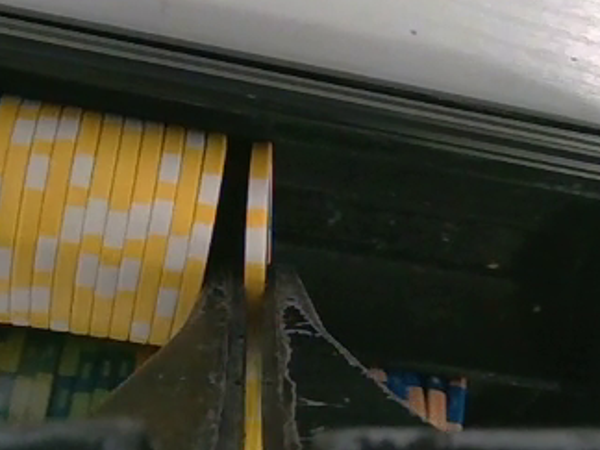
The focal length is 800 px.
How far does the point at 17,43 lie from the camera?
120 mm

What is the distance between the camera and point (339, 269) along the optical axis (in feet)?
0.565

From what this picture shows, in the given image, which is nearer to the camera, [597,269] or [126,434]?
[126,434]

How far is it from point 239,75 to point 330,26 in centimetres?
3.7

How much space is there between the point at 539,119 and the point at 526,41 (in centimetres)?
2.0

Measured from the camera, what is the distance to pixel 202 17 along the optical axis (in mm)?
156

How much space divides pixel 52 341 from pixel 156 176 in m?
0.040

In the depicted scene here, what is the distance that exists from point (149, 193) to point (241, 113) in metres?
0.020

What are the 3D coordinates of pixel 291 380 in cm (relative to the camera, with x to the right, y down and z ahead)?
(-0.1, 1.7, 8.9)

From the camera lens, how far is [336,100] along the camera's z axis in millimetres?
130

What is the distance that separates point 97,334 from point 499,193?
0.087m

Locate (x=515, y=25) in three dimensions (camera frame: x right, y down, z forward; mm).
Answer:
(45, -42, 165)

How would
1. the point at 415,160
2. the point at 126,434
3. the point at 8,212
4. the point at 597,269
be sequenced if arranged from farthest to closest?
the point at 597,269 > the point at 415,160 > the point at 8,212 > the point at 126,434

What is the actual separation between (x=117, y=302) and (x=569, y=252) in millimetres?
97

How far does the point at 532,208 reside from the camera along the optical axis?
0.561 ft

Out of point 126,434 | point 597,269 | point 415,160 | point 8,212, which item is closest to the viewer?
point 126,434

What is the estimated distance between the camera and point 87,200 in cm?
12.4

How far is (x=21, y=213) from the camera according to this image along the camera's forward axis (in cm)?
12.2

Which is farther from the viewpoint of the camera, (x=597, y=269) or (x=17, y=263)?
(x=597, y=269)

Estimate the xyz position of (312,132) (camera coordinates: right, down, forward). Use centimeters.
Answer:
(0.2, -1.6, 13.4)

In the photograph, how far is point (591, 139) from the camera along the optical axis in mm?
150

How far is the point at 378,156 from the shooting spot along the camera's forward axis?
0.144m

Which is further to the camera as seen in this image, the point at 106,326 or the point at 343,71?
the point at 343,71
